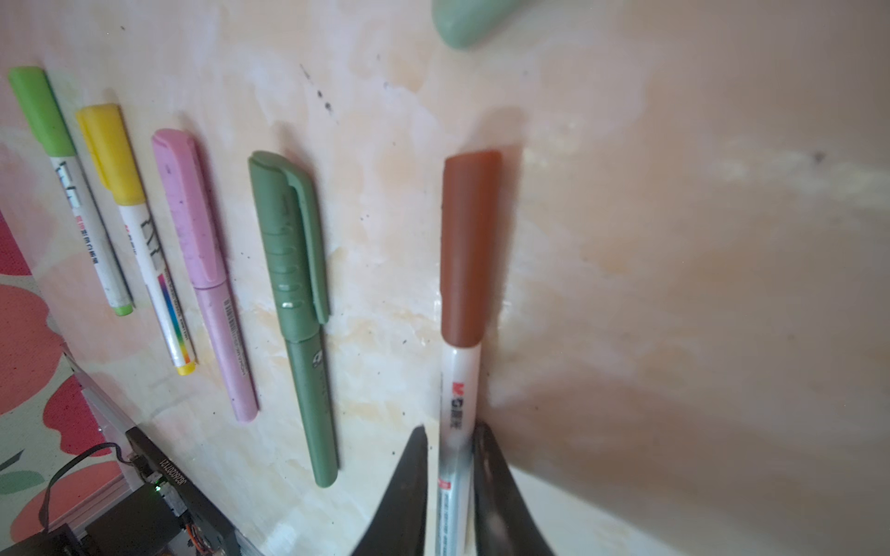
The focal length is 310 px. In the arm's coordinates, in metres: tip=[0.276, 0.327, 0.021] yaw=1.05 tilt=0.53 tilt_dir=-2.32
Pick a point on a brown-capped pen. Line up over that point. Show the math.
Brown-capped pen: at (470, 251)
Going straight down, the gripper lands at: (446, 441)
Offset right in the picture ≈ 0.009 m
Offset up in the picture ≈ 0.059 m
Picture right, in the arm's axes = (cos(yaw), sin(yaw)) = (cos(1.05), sin(1.05)) = (0.498, 0.867)
Picture up, in the arm's axes = (-sin(yaw), cos(yaw)) = (-0.867, 0.498)
Move = offset right · picture right + offset up · picture up = 0.009 · (0.498, 0.867) + 0.059 · (-0.867, 0.498) = (-0.047, 0.037) m
Goal = tip + move = (0.276, 0.327) + (-0.047, 0.037) = (0.229, 0.364) m
Length of the move = √((-0.047)² + 0.037²) = 0.060 m
Lined up before the move (within 0.02 m)? 0.060 ≥ 0.02, so no
